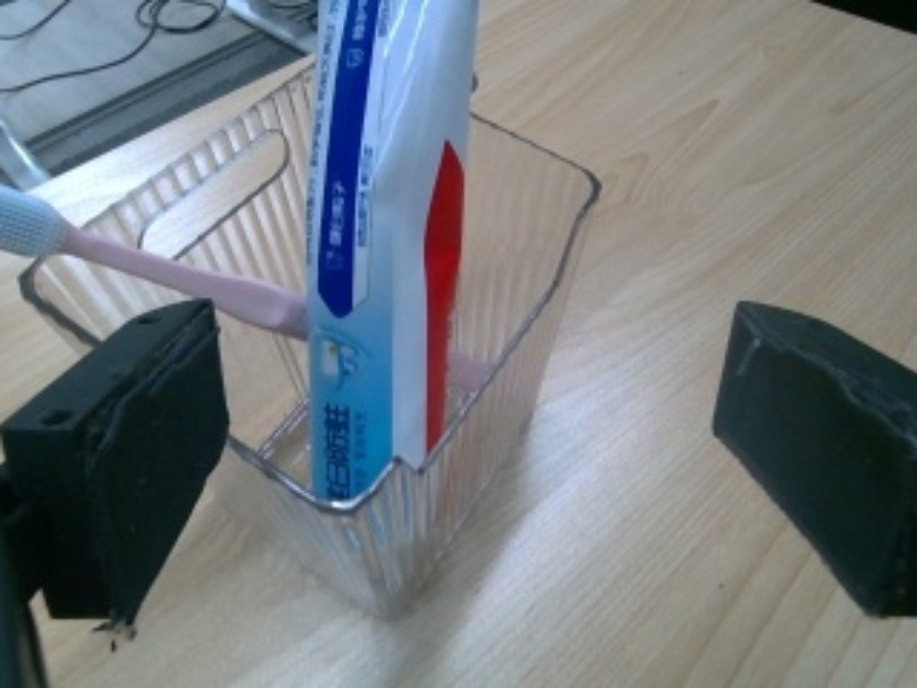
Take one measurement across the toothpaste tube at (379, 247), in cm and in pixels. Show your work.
Physical size: about 4.1 cm
Opposite edges: (306, 242), (458, 253)
Apparent size = sqrt((458 - 306)^2 + (253 - 242)^2) = 152 px
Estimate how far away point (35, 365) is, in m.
0.260
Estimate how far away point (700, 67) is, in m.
0.379
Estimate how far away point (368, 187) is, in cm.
14.9
